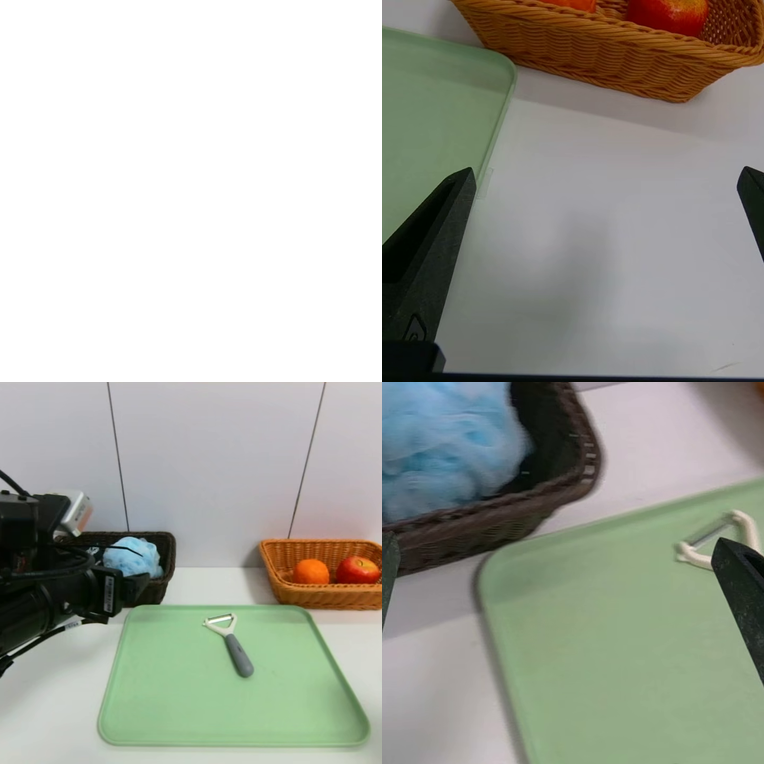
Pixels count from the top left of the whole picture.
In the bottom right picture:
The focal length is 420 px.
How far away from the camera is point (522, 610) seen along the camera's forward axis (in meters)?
0.31

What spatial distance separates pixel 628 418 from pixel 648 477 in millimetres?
77

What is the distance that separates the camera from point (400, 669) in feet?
0.93

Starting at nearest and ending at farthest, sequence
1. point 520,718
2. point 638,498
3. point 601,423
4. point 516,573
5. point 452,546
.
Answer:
1. point 520,718
2. point 452,546
3. point 516,573
4. point 638,498
5. point 601,423

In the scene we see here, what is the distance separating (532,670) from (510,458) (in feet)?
0.47

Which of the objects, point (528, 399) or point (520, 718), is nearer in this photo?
point (520, 718)

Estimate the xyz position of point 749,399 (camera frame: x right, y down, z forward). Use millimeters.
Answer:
(180, -179, 453)

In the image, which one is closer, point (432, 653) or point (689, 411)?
point (432, 653)

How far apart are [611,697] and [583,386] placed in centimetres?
31.2

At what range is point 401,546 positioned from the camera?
0.22 metres

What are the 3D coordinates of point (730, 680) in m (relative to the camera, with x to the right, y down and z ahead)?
(0.105, 0.072, 0.302)

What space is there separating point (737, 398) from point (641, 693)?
0.33 metres

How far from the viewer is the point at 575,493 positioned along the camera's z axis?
0.25 meters

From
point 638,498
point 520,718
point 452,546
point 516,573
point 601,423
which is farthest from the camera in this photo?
point 601,423

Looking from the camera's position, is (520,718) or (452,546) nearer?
(520,718)

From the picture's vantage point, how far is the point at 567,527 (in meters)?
0.36

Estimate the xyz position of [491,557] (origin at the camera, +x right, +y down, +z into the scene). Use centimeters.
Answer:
(-6.2, -1.2, 31.5)

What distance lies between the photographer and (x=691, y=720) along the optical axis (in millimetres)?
286

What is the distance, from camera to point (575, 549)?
340 millimetres

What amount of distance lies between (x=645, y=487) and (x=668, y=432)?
0.251 feet

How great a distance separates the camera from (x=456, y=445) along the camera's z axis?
0.25m

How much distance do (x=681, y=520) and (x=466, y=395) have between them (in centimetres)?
20.1

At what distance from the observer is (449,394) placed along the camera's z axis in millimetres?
250
